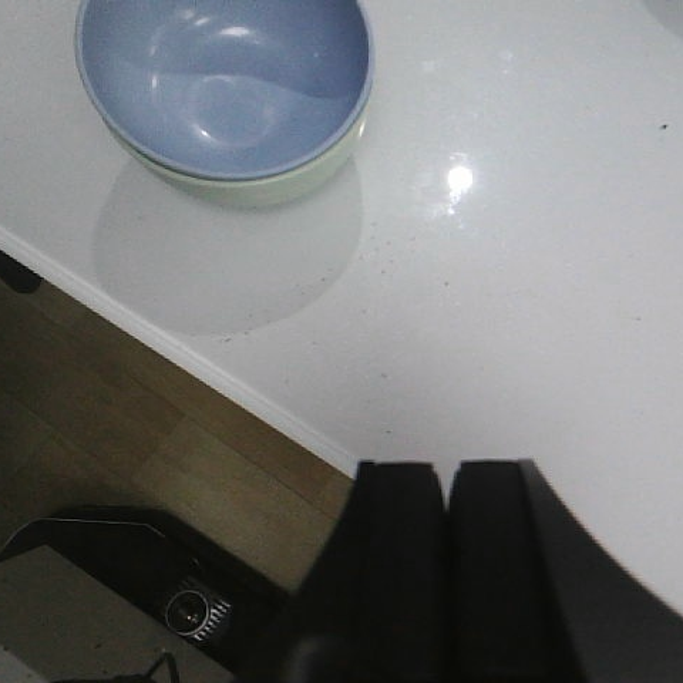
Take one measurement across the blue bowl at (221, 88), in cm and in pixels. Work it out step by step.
Actual size: about 12.7 cm
Edges: (87, 90), (369, 90)
Apparent size = 369 - 87 = 282 px
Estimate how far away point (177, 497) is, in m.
1.06
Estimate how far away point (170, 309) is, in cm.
36.0
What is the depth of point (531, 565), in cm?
8.7
